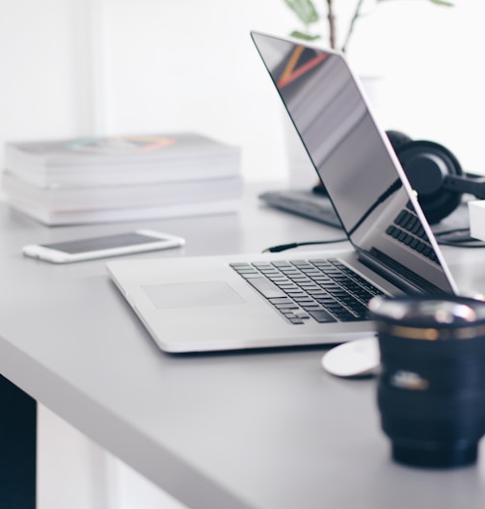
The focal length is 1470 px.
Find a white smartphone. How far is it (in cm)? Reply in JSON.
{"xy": [103, 247], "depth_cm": 127.6}
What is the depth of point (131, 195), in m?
1.454
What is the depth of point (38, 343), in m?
1.000
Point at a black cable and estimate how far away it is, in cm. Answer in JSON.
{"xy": [301, 244], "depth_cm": 127.0}
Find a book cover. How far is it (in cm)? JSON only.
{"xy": [113, 150], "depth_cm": 147.5}
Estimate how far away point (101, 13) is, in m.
1.954
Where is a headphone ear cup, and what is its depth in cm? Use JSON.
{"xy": [431, 176], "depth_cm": 133.1}
